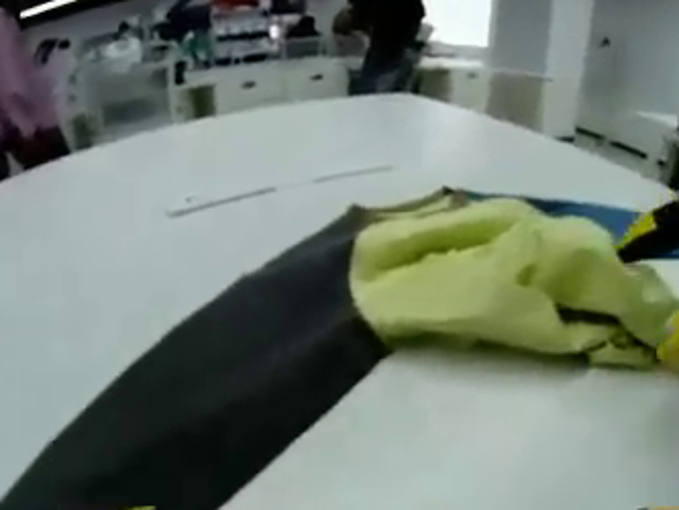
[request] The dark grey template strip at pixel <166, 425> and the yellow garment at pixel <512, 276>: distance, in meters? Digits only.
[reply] 0.230
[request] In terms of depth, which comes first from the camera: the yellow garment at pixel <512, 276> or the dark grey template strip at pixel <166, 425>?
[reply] dark grey template strip
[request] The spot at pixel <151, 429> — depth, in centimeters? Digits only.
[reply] 20.9
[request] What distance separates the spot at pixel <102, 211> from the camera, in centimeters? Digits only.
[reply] 52.8
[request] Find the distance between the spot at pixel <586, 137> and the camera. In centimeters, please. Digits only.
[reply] 423.3
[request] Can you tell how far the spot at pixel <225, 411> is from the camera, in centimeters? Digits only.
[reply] 22.0
